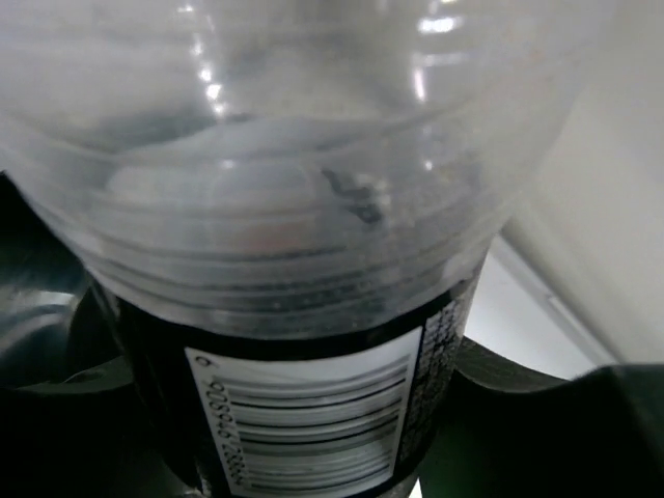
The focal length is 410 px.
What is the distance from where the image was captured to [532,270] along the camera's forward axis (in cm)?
59.8

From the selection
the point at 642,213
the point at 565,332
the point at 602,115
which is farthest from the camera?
the point at 565,332

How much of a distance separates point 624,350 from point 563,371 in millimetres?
112

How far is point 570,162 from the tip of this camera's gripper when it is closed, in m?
0.425

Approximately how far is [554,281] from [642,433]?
639 mm

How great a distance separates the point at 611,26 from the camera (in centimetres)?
34.6

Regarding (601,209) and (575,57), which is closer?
(575,57)

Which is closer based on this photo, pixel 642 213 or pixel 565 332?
pixel 642 213

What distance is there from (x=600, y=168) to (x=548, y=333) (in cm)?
25.2

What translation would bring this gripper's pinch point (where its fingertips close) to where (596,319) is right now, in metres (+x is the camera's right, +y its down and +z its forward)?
(0.393, 0.079, 0.447)

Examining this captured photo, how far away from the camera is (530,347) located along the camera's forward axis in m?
0.563

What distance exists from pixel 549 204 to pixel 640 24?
0.222 metres

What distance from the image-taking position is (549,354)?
1.875ft

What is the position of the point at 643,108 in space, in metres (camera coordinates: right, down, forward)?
(0.285, -0.135, 0.370)

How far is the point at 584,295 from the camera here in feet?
1.899

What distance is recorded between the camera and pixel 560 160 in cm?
46.0

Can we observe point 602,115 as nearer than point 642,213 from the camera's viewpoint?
Yes

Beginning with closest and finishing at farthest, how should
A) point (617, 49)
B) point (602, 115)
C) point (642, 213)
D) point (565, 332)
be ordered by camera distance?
point (617, 49)
point (602, 115)
point (642, 213)
point (565, 332)

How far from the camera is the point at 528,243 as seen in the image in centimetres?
58.1

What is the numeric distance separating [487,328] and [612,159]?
0.815 feet

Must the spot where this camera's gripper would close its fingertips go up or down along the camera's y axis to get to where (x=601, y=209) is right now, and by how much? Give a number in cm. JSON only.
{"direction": "up", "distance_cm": 6.9}

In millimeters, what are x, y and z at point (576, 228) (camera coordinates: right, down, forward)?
(306, -33, 511)

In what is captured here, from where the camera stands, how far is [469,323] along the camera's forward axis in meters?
0.531

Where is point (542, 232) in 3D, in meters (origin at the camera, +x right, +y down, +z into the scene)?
(0.283, -0.030, 0.552)

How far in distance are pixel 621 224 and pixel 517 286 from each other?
15.5cm

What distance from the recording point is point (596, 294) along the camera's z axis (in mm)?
563
